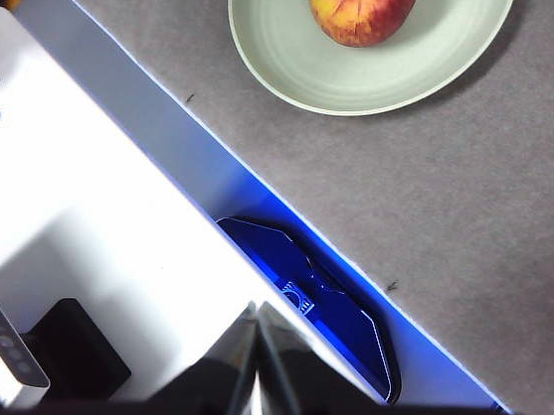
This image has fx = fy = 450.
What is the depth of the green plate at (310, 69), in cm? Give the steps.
True size ≈ 16.7 cm
Edges: (240, 54), (480, 54)
Size in the image = 480 - 240 = 240 px
Depth = focal length * true size / size in the image = 450 * 16.7 / 240 = 31.3 cm
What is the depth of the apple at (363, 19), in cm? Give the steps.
True size ≈ 5.8 cm
Edges: (315, 19), (404, 19)
Size in the image = 404 - 315 = 89 px
Depth = focal length * true size / size in the image = 450 * 5.8 / 89 = 29.3 cm
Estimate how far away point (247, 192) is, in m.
1.168
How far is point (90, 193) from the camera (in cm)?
38.4
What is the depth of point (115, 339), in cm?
36.1
